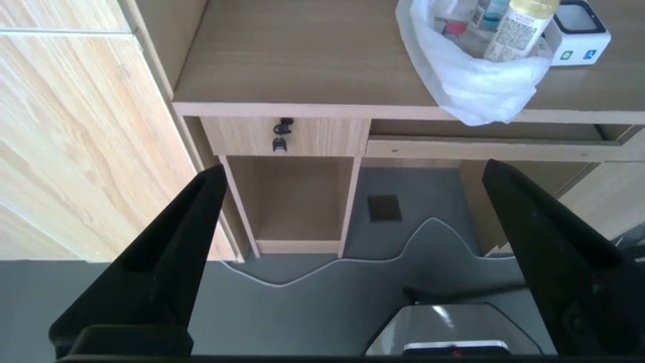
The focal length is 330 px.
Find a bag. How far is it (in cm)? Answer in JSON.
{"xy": [482, 90], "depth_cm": 48.4}
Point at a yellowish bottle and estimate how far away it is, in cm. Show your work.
Position in the image: (525, 36)
Edges: (502, 19), (539, 37)
Size in pixels = sqrt((539 - 502)^2 + (37 - 19)^2) = 41 px
Actual size: about 6.2 cm
Distance = focal length * actual size / size in pixels = 330 * 6.2 / 41 = 49.9 cm
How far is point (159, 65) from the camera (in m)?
0.48
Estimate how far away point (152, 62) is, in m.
0.47
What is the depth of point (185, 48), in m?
0.57
